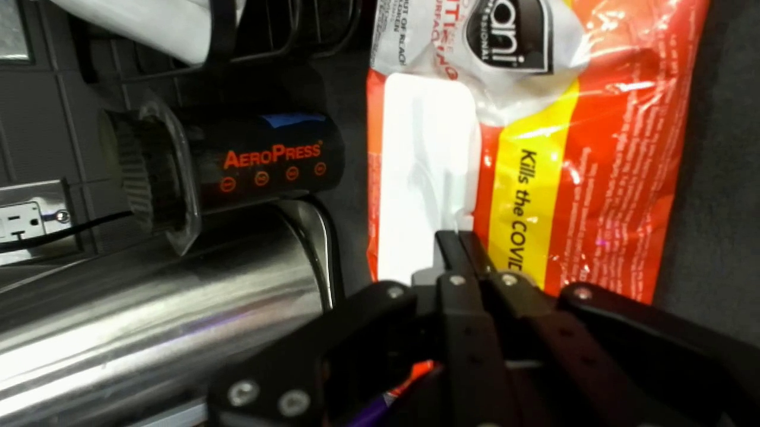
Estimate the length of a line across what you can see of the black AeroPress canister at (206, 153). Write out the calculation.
True size ~ 12.6 cm
Endpoints: (124, 190), (301, 112)
Size in pixels = sqrt((301 - 124)**2 + (190 - 112)**2) = 193 px
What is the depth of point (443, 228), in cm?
18.2
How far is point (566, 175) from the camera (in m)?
0.15
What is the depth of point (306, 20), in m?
0.24
